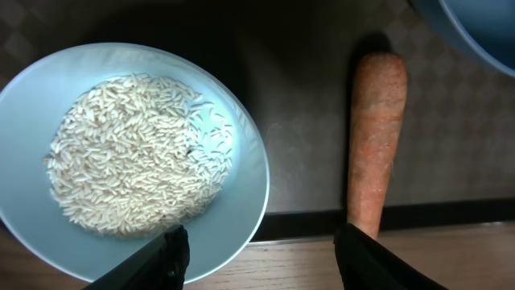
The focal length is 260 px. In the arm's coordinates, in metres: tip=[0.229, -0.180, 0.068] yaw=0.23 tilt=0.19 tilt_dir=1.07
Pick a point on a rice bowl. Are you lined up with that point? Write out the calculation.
Rice bowl: at (251, 184)
Where the gripper would land: (246, 182)
Error right in the picture ≈ 0.003 m
Error up in the picture ≈ -0.002 m
Picture right, in the arm's axes = (cos(yaw), sin(yaw)) = (cos(0.23), sin(0.23)) = (0.974, 0.228)
Picture up, in the arm's axes = (-sin(yaw), cos(yaw)) = (-0.228, 0.974)
Move = error right · picture right + error up · picture up = 0.003 · (0.974, 0.228) + (-0.002) · (-0.228, 0.974) = (0.003, -0.001) m
Goal = tip + move = (0.229, -0.180) + (0.003, -0.001) = (0.232, -0.181) m
Distance to move = √(0.003² + (-0.001)²) = 0.003 m
Lined up (within 0.02 m)? 0.003 < 0.02, so yes
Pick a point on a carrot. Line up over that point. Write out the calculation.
Carrot: at (374, 137)
Where the gripper would land: (246, 182)
Error right in the picture ≈ 0.070 m
Error up in the picture ≈ 0.023 m
Picture right, in the arm's axes = (cos(yaw), sin(yaw)) = (cos(0.23), sin(0.23)) = (0.974, 0.228)
Picture up, in the arm's axes = (-sin(yaw), cos(yaw)) = (-0.228, 0.974)
Move = error right · picture right + error up · picture up = 0.070 · (0.974, 0.228) + 0.023 · (-0.228, 0.974) = (0.063, 0.038) m
Goal = tip + move = (0.229, -0.180) + (0.063, 0.038) = (0.292, -0.142) m
Distance to move = √(0.063² + 0.038²) = 0.074 m
Lined up before the move (within 0.02 m)? 0.074 ≥ 0.02, so no
